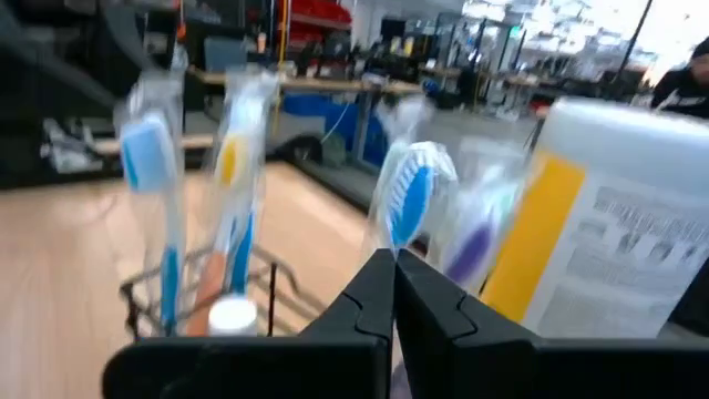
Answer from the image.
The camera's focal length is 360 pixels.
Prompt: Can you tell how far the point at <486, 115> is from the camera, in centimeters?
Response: Around 523.2 centimeters.

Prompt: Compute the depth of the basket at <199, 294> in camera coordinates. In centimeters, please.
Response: Around 18.0 centimeters.

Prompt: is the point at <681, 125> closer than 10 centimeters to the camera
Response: No.

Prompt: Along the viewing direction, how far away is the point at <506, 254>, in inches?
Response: Around 9.8 inches.

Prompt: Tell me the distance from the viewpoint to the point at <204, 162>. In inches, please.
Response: Around 22.9 inches.

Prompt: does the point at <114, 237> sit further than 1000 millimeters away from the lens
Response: No.

